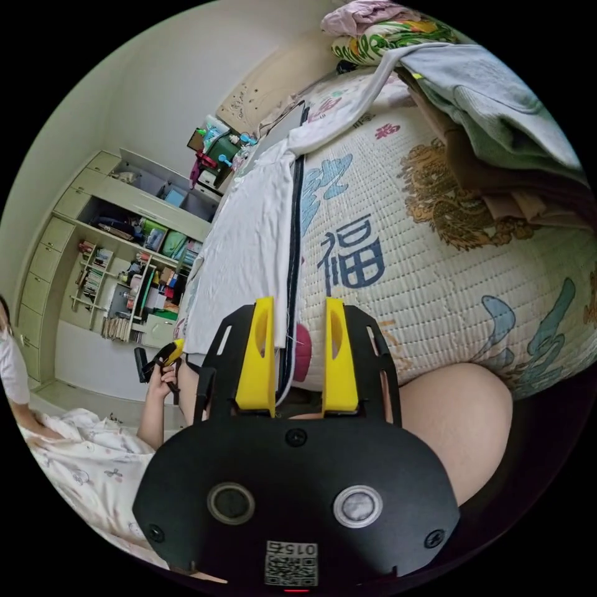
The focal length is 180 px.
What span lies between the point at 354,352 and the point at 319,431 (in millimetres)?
42

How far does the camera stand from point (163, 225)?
80.99 inches

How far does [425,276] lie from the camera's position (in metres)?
0.125

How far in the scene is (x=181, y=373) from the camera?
516 mm

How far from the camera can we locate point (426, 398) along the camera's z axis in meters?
0.111

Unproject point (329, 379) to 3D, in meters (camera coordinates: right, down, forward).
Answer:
(0.012, 0.031, 0.069)

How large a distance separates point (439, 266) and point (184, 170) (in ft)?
11.044

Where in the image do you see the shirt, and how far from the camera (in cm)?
(248, 248), 34.3 cm

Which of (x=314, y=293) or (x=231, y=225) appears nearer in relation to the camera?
(x=314, y=293)

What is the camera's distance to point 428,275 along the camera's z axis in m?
0.123

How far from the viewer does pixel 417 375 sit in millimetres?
137

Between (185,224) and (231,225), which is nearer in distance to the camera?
(231,225)

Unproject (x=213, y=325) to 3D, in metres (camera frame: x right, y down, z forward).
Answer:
(-0.196, 0.049, 0.373)

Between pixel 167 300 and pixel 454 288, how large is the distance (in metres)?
3.199

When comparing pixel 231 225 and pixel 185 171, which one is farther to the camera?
pixel 185 171

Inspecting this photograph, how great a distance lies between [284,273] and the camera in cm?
23.5

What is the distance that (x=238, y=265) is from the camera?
35.7 cm

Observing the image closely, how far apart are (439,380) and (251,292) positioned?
10.72 inches
